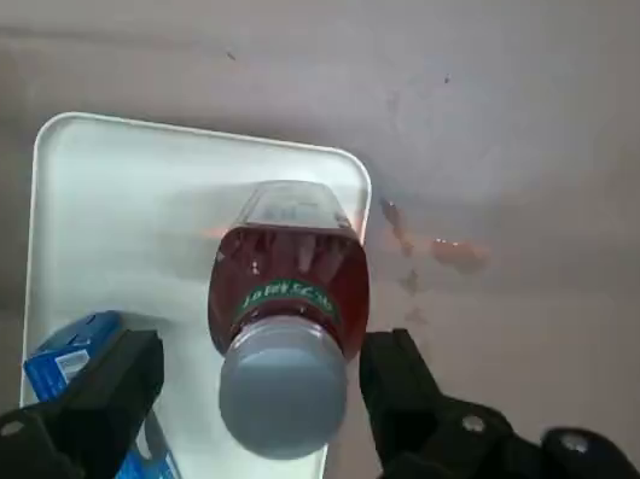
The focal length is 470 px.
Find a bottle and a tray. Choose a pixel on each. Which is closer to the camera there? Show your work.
Bottle: pixel (290, 274), depth ≈ 17.9 cm
Tray: pixel (137, 200), depth ≈ 37.9 cm
Depths: 17.9 < 37.9
Closer to the camera: bottle
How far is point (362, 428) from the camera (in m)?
0.411
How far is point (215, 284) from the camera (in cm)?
20.0
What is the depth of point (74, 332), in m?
0.366
